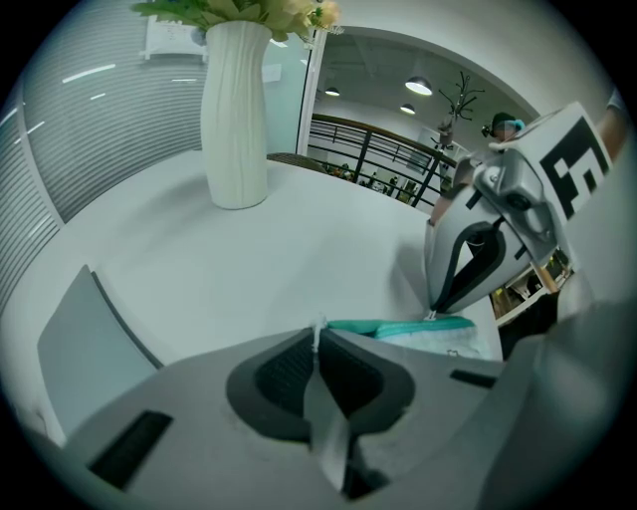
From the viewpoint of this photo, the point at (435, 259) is 107 mm away.
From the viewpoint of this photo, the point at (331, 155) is 2407 mm away.
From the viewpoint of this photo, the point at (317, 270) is 149 mm away.
